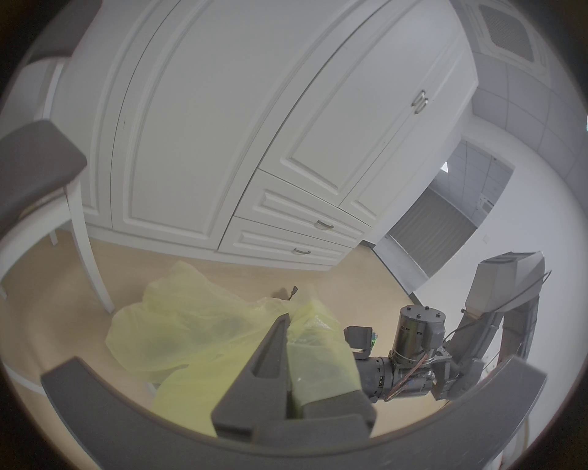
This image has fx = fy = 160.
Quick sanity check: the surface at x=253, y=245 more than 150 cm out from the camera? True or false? false
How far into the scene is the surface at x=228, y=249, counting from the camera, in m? 0.623
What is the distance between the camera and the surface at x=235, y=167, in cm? 41.3
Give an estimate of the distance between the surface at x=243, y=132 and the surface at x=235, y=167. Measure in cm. 10.2
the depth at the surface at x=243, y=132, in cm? 35.5
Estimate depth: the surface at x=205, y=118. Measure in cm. 29.4
